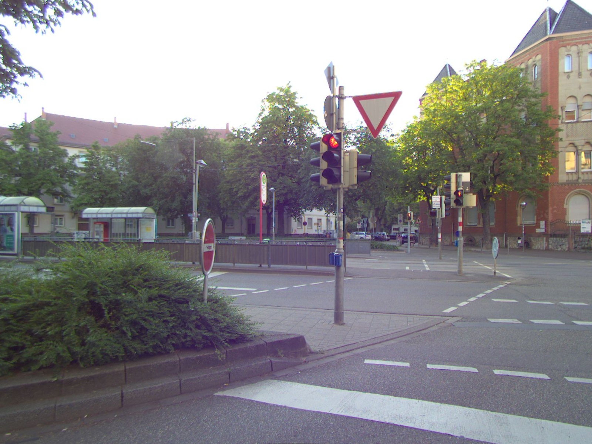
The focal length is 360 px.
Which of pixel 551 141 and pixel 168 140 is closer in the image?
pixel 551 141

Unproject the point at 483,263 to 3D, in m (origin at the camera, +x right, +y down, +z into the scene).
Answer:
(8.24, 1.75, 15.97)

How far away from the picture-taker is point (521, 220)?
32365 millimetres

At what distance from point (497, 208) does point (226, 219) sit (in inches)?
1514

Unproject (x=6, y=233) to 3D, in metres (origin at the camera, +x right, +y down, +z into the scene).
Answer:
(-13.46, 0.51, 17.03)

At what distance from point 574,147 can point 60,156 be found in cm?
5506

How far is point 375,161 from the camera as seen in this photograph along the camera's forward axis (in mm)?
29057

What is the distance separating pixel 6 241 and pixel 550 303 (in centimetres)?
2106

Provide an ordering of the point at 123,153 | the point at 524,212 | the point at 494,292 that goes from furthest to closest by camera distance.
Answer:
1. the point at 123,153
2. the point at 524,212
3. the point at 494,292

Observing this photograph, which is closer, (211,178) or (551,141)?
(551,141)

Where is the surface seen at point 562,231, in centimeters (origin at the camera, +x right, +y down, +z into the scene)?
(2060, 69, 2799)

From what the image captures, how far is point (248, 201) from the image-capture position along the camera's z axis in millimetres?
39003

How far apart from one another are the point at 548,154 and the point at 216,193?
31228 mm

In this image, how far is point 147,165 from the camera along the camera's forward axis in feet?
141

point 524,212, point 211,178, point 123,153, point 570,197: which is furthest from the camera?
point 123,153

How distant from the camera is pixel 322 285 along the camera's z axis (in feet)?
32.5

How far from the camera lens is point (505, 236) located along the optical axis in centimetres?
3357

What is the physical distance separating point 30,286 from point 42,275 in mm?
814

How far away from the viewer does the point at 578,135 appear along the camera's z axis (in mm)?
29161

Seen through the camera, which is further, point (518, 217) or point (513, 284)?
point (518, 217)

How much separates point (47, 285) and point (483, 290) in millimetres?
8928

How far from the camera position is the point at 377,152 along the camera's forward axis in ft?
102

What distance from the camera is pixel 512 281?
10.8 meters
